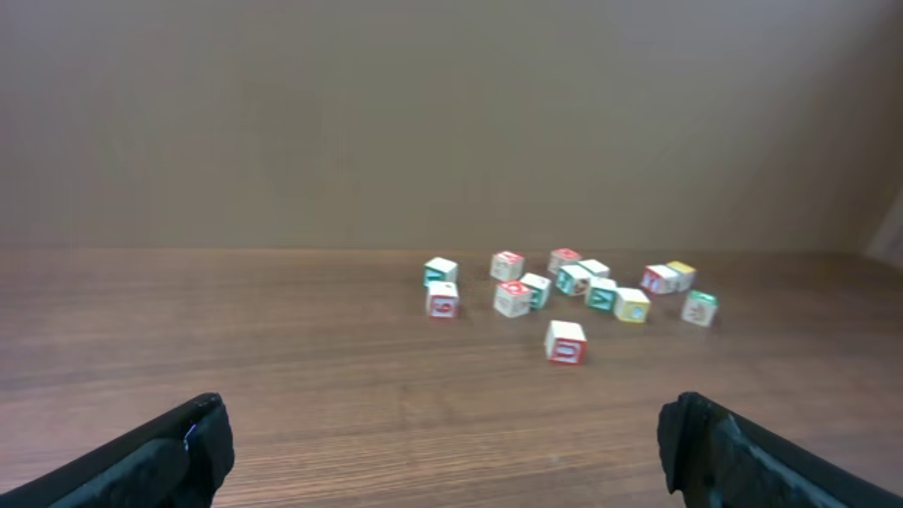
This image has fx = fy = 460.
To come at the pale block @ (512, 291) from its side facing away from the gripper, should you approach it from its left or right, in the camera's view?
right

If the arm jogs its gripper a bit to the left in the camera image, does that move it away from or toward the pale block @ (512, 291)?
away from

